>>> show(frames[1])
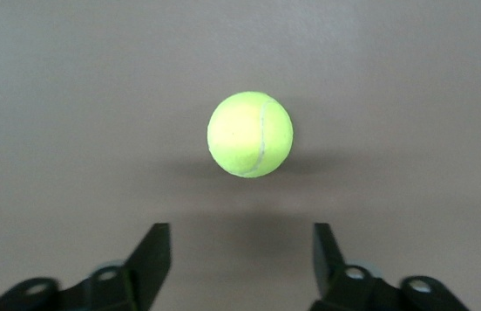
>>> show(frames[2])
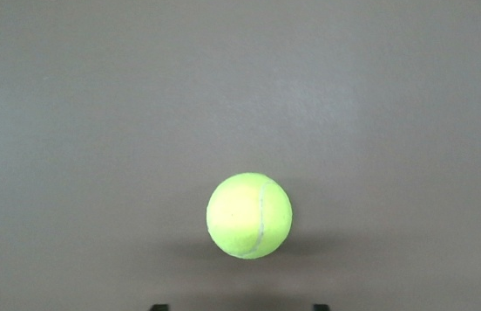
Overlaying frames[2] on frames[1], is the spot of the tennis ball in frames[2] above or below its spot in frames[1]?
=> Below.
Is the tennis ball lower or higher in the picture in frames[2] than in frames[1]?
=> Lower.
